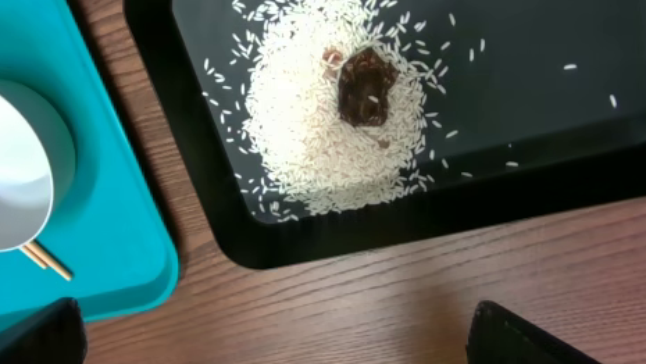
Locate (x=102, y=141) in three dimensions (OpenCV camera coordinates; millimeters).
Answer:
(-153, -28, 297)

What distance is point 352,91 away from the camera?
0.248 metres

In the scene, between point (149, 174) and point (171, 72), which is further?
point (149, 174)

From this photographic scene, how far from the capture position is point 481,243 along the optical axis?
12.06 inches

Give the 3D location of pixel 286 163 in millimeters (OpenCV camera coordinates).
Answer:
(-24, -12, 291)

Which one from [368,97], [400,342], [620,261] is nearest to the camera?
[368,97]

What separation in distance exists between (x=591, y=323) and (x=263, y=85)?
26.7 centimetres

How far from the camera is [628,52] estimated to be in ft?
0.823

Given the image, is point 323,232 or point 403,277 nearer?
point 323,232

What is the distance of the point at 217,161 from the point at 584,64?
21.7cm

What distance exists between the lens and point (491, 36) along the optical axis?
0.827 feet

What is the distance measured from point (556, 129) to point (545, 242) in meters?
0.075

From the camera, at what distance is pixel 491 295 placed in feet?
1.053

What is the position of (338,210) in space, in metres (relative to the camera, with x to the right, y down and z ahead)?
(0.009, 0.019, 0.301)

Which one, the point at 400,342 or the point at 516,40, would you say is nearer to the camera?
the point at 516,40

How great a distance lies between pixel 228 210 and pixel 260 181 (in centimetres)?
2.8

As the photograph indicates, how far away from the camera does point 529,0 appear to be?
0.244 m

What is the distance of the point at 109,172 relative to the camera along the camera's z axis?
1.005 ft

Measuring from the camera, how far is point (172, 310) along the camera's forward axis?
0.353 metres

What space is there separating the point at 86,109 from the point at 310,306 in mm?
212

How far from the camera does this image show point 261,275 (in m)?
0.332

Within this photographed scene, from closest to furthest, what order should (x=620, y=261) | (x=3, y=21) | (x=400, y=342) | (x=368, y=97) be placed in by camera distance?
(x=368, y=97) → (x=3, y=21) → (x=620, y=261) → (x=400, y=342)

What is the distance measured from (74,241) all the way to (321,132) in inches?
8.42
